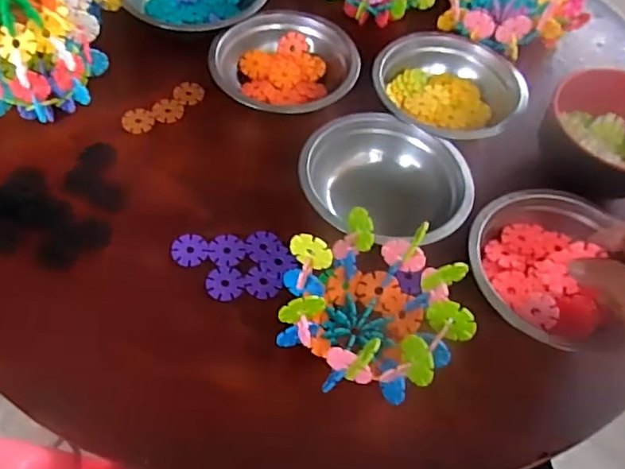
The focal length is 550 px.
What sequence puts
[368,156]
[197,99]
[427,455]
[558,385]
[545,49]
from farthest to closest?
[545,49]
[197,99]
[368,156]
[558,385]
[427,455]

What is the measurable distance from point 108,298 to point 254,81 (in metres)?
0.275

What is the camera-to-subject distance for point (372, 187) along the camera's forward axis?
0.518 metres

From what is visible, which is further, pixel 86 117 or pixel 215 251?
pixel 86 117

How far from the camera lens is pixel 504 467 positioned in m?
0.399

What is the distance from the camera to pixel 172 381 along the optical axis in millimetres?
401

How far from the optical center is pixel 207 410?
0.395m

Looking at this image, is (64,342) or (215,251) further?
(215,251)

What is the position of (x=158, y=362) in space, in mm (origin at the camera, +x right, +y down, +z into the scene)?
(-119, 100, 407)

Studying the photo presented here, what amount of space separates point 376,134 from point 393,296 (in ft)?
0.488

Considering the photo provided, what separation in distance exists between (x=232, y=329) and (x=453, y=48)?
34.8 cm

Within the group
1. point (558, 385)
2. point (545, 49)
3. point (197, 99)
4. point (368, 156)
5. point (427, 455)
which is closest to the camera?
point (427, 455)

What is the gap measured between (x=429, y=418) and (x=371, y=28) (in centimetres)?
44.7

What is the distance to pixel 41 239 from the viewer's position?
449mm

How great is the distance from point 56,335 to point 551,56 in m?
0.593

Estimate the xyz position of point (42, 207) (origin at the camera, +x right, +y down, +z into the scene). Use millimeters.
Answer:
(-241, -24, 464)

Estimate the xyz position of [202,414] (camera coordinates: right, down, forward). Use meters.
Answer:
(-0.082, 0.134, 0.393)

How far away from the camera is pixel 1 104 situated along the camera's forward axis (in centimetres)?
47.0

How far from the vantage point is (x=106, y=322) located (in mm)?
422

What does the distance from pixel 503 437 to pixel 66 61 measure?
0.461 m

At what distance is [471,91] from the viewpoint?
593 millimetres

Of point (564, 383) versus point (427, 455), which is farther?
point (564, 383)

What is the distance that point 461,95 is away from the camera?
1.925 ft
